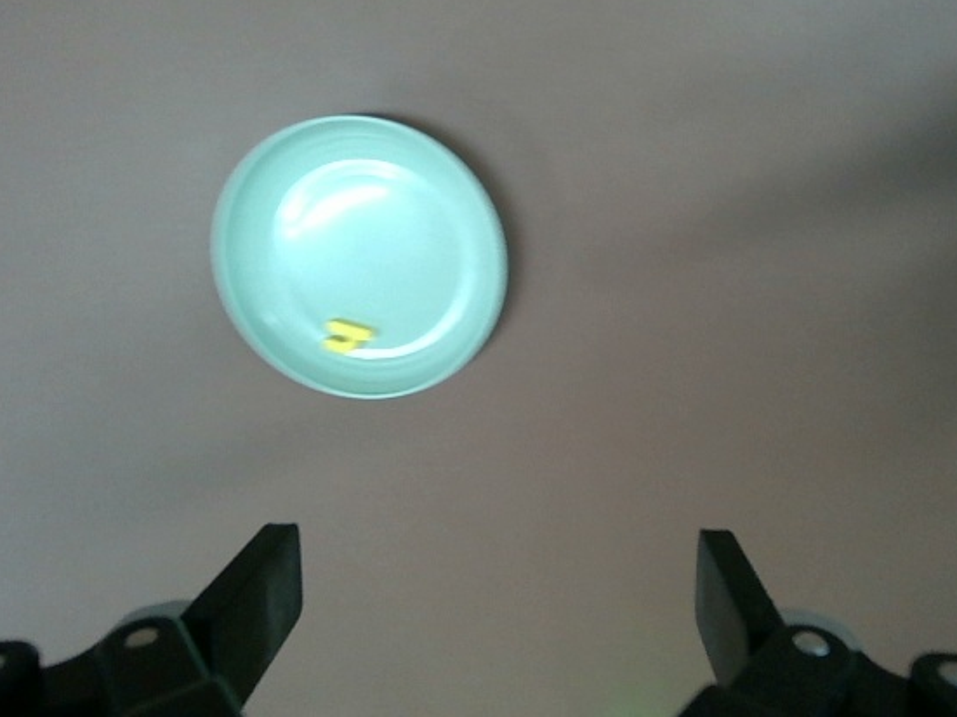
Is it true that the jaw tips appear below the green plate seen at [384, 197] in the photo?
Yes.
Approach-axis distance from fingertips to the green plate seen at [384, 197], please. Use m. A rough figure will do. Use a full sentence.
In the pointing direction, the distance still to close between the jaws and the green plate seen at [384, 197] is 0.32 metres.
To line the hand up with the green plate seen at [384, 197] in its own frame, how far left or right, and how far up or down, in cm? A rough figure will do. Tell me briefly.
It's 10 centimetres left and 11 centimetres up.
